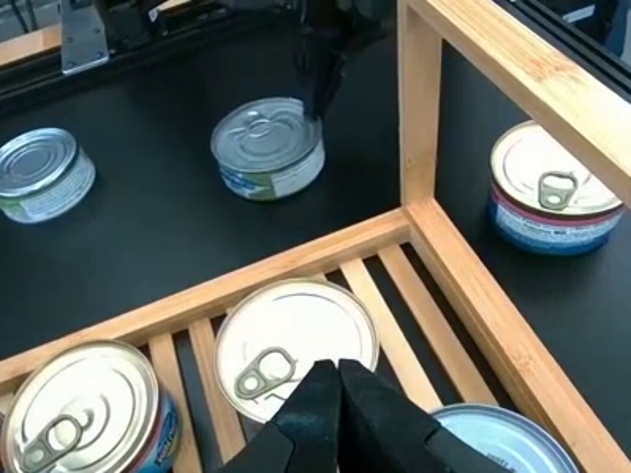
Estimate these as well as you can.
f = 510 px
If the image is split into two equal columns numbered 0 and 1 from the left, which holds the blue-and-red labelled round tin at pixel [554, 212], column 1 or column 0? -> Column 1
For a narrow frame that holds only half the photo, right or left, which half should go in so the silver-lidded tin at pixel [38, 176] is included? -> Left
